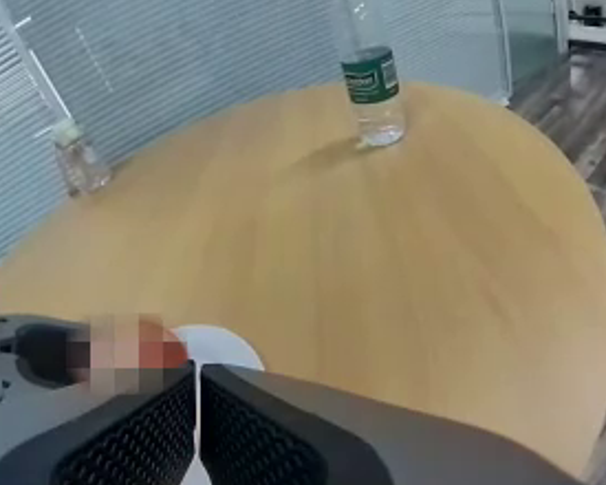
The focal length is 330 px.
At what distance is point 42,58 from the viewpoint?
2.070ft

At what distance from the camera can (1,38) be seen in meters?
0.54

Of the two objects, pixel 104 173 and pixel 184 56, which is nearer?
pixel 104 173

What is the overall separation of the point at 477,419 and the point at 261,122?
0.62 m

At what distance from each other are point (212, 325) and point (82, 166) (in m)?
0.60

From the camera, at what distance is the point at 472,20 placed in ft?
4.71

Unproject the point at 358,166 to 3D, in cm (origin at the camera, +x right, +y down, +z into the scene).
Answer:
(7.2, -9.5, 42.8)

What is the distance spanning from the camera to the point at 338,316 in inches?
10.67

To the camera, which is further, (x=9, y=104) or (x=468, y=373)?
(x=9, y=104)

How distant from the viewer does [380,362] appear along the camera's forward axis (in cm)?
23.3

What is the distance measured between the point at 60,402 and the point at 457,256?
0.939ft

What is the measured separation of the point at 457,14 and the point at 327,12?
0.77 meters

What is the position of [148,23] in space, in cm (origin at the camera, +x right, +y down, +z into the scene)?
(-40.8, -62.8, 74.9)

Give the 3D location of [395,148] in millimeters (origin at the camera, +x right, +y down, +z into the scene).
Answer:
(123, -117, 432)

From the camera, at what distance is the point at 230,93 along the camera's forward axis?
3.220 feet

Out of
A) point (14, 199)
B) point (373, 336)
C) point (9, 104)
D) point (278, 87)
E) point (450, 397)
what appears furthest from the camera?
point (278, 87)

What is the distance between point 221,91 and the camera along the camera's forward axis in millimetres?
961

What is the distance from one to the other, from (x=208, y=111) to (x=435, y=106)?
28.50 inches

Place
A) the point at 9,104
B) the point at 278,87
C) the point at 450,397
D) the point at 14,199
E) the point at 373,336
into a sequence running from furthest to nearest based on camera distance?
the point at 278,87
the point at 14,199
the point at 9,104
the point at 373,336
the point at 450,397

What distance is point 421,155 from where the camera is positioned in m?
0.41

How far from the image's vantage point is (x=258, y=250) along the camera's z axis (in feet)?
1.17

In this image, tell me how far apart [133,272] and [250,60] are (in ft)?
2.81

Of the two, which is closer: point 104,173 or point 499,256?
point 499,256
